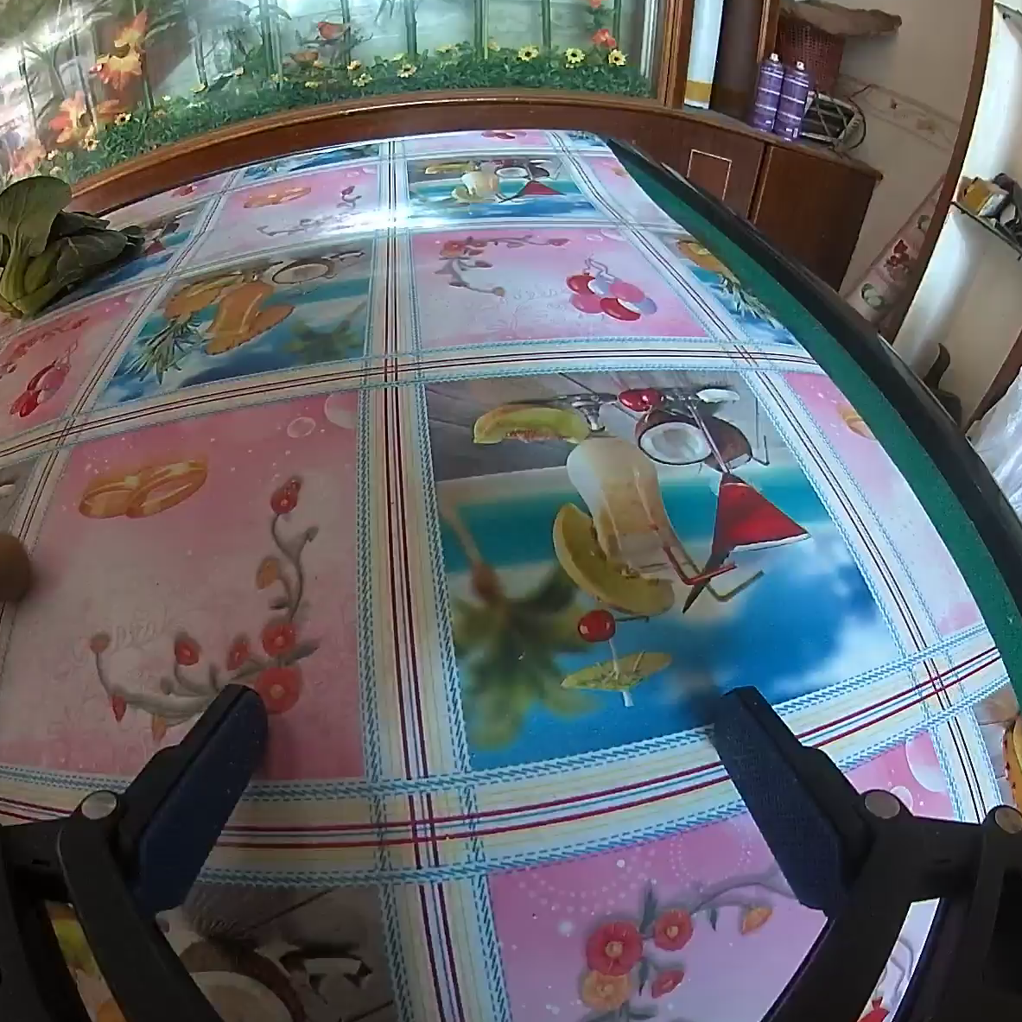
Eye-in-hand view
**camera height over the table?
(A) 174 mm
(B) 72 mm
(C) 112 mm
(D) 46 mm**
(C)

